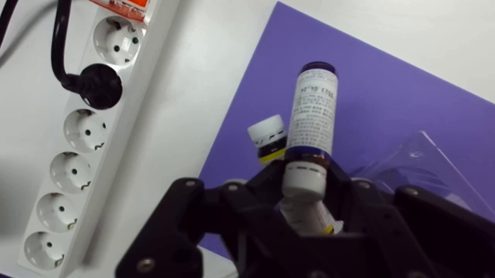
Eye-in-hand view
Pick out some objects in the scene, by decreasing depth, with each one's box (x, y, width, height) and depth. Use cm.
1. clear plastic container: [351, 131, 144, 91], 28.1 cm
2. purple mat: [200, 3, 295, 205], 27.5 cm
3. white power strip: [18, 0, 161, 278], 27.1 cm
4. black power plug: [78, 64, 45, 46], 23.6 cm

